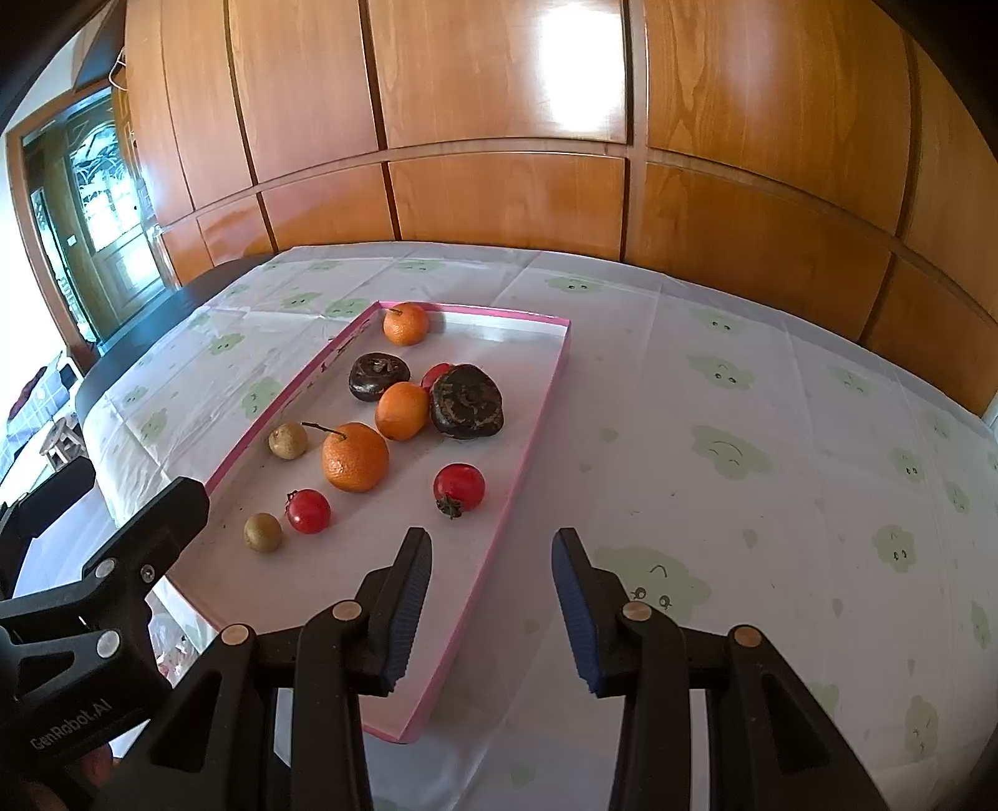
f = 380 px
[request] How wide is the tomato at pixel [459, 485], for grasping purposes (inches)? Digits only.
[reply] 1.1
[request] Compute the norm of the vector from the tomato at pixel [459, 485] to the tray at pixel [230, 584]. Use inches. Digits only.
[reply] 6.2
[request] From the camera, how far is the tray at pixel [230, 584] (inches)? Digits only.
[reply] 7.2
